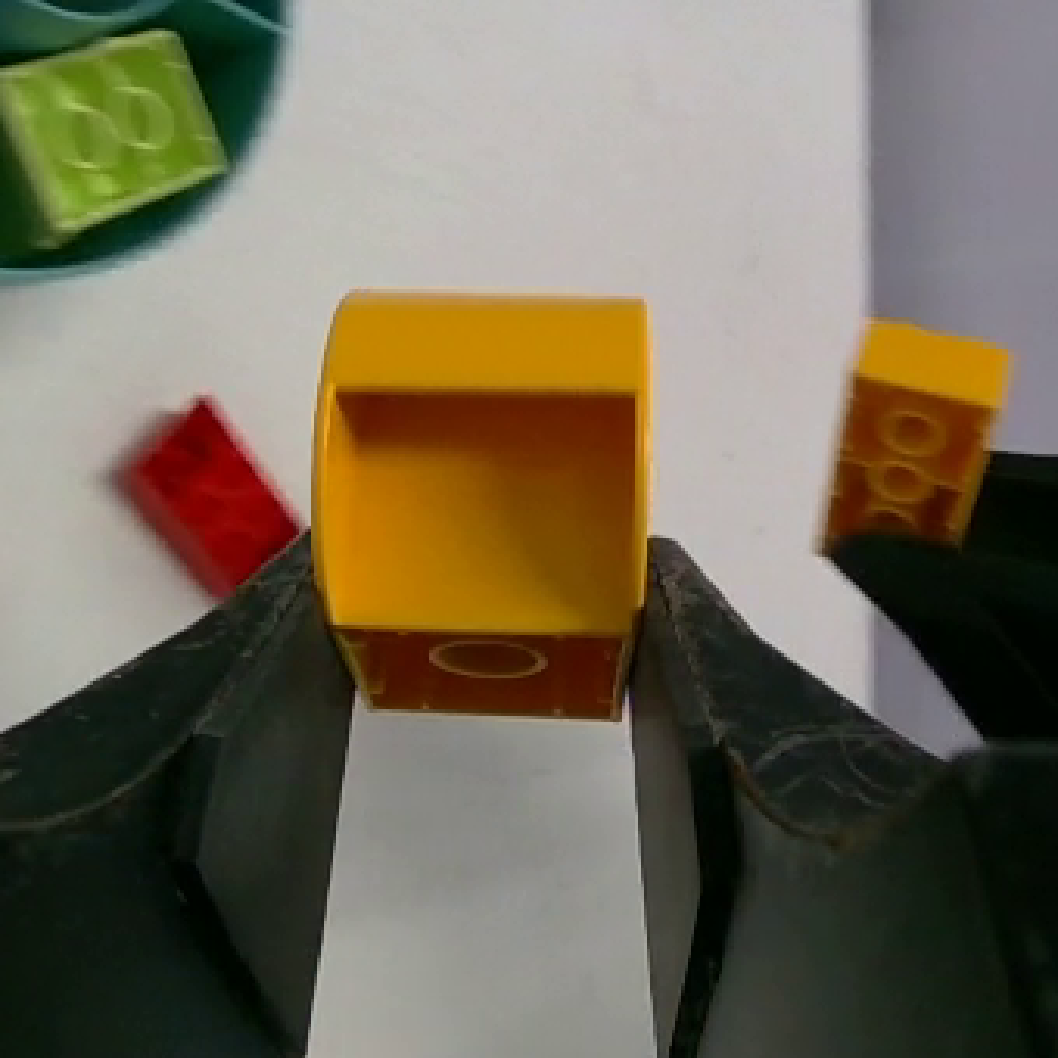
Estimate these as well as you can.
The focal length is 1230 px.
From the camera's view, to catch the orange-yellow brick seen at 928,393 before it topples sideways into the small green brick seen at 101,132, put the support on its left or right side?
left
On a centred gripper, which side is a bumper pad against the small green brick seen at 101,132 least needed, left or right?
right
